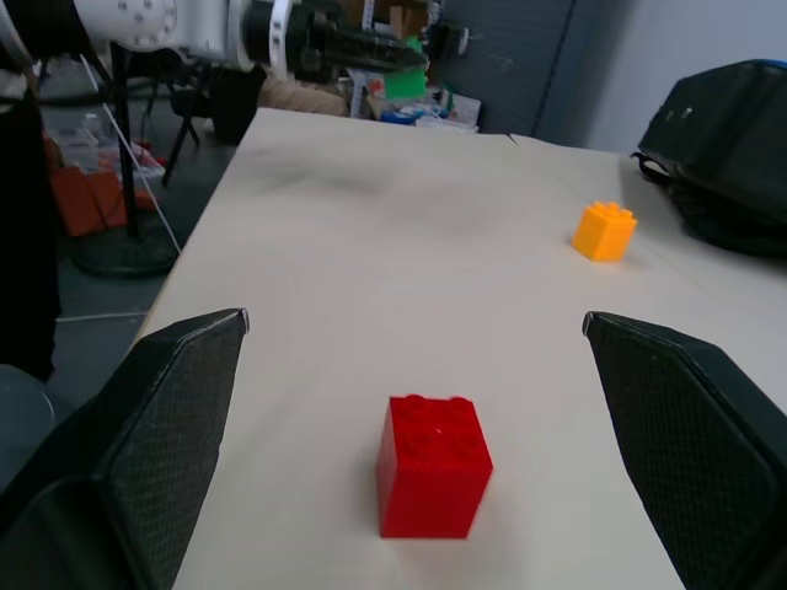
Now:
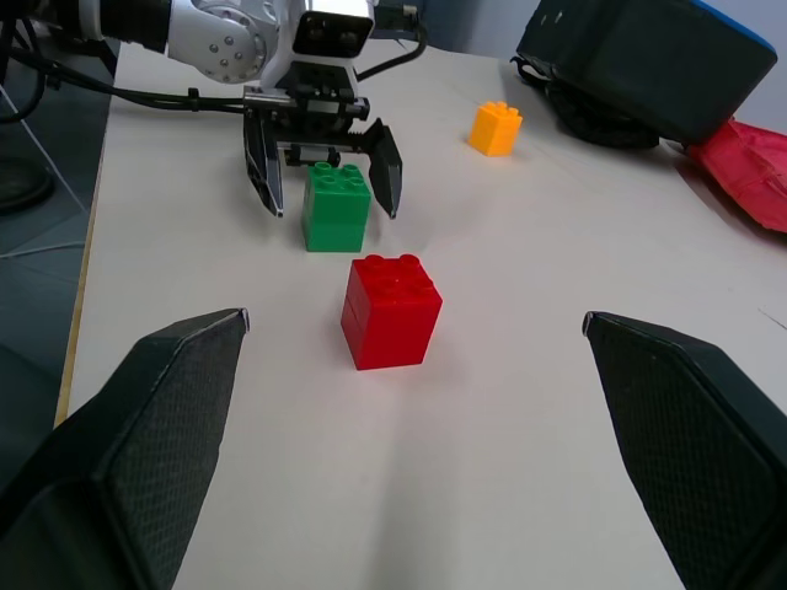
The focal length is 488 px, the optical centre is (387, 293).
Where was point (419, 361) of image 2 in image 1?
[463, 537]
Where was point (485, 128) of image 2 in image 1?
[591, 231]
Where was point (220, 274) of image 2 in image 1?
[255, 387]
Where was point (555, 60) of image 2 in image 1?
[680, 158]
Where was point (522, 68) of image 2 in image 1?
[644, 163]
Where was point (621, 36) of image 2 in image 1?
[765, 132]
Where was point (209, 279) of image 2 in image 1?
[242, 392]
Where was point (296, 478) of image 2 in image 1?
out of view
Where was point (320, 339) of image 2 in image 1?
[345, 487]
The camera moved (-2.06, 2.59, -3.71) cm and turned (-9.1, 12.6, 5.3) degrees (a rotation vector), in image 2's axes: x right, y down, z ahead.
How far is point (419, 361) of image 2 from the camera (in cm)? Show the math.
Same point in image 1: (463, 537)
Lens distortion: small
With the camera's turn undone = (463, 537) rotated by (9.1, -12.6, -5.3) degrees = (371, 441)
Shift in y = 441 - 361 = 80 px
Pixels from centre = 441 - 293 = 148 px
Depth = (focal length * move down - pixels from centre * move ahead) / shift = (488 * 2.59 - 148 * (-3.71)) / 80 = (1263.92 - (-549.08)) / 80 = 1813 / 80 = 22.7 cm
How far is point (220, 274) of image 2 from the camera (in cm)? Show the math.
Same point in image 1: (255, 387)
Lens distortion: small
With the camera's turn undone = (255, 387) rotated by (9.1, -12.6, -5.3) degrees = (141, 331)
Shift in x = 141 - 220 = -79 px
Pixels from centre = 141 - 387 = -246 px
Depth = (focal length * move right - pixels from centre * move ahead) / shift = (488 * (-2.06) - (-246) * (-3.71)) / (-79) = (-1005.28 - 912.66) / (-79) = -1917.94 / (-79) = 24.3 cm
